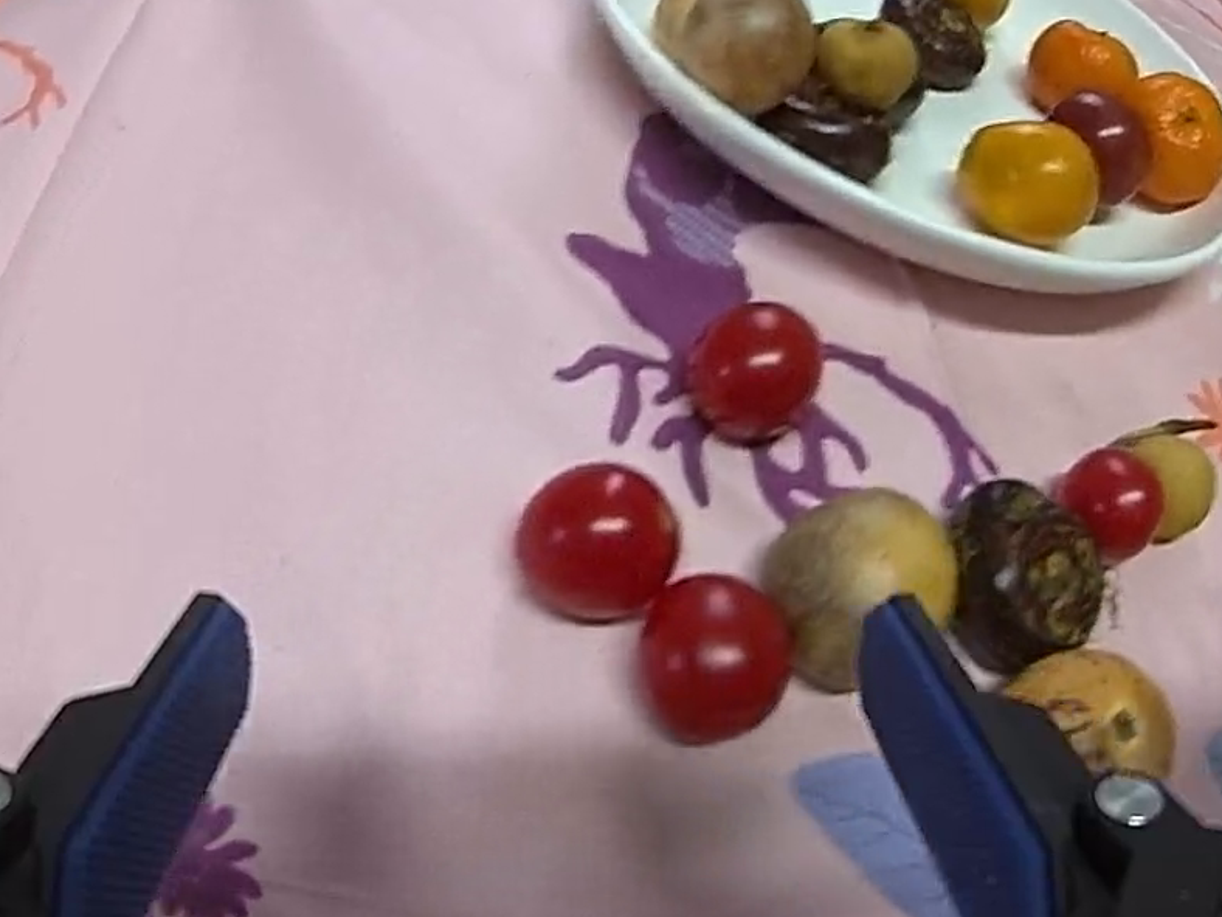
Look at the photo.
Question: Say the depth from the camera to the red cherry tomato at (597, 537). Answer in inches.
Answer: Around 6.9 inches.

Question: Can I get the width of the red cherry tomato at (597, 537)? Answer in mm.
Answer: Around 31 millimeters.

